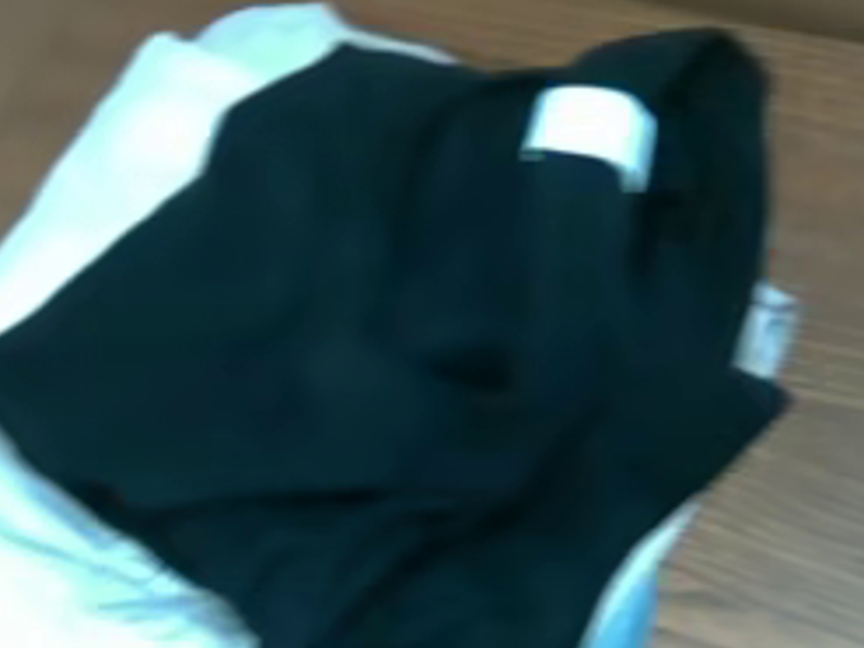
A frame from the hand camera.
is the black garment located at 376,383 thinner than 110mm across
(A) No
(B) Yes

A

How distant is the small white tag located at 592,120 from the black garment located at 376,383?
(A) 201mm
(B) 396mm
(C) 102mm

C

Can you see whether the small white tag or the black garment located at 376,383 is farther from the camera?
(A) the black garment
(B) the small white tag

B

